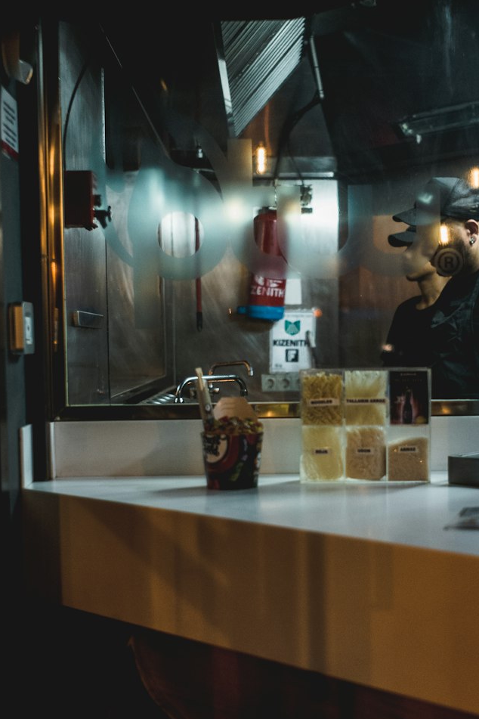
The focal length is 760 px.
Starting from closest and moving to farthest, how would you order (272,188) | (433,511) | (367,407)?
(433,511), (367,407), (272,188)

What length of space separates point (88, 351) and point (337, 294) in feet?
2.56

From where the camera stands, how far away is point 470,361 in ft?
5.70

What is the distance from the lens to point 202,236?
2132 mm

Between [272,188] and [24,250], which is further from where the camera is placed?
[272,188]

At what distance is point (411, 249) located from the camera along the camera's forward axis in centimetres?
203

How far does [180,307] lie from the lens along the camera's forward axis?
2428mm

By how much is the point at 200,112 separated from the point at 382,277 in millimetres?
763

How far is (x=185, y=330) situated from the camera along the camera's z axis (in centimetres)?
245

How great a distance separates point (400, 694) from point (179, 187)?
181 cm

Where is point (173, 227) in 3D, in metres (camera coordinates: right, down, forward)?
(-0.19, -0.38, 2.21)

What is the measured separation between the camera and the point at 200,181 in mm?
2395

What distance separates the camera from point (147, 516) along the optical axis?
1.23 meters

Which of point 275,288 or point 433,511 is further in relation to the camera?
point 275,288

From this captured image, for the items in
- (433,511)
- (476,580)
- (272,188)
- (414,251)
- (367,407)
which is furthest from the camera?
(272,188)

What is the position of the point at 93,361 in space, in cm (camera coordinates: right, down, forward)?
(-37, 0, 197)

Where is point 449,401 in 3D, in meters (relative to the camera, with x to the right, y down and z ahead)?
(0.46, 0.09, 1.63)

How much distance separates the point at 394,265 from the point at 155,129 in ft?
2.89

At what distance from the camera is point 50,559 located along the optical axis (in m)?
1.39

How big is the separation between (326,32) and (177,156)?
790mm

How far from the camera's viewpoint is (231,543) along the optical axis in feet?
3.65

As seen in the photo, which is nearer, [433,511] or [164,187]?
[433,511]

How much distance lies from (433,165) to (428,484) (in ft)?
3.64
